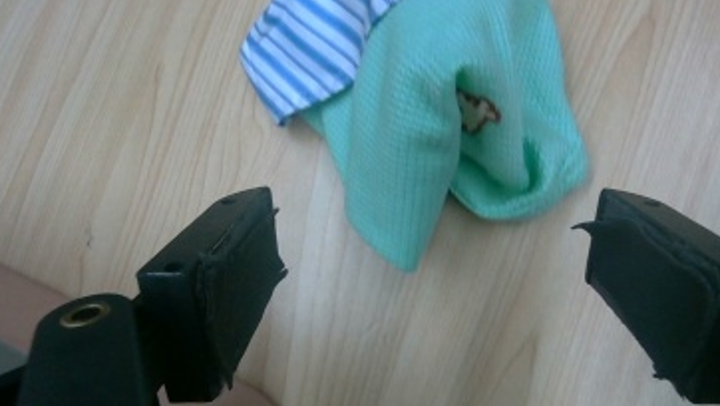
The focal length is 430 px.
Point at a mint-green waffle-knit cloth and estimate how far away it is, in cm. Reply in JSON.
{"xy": [464, 38], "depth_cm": 13.0}
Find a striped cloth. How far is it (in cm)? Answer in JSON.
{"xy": [307, 38], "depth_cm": 19.0}
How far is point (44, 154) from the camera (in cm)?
25.2
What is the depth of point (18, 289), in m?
0.225
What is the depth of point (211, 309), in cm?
7.2
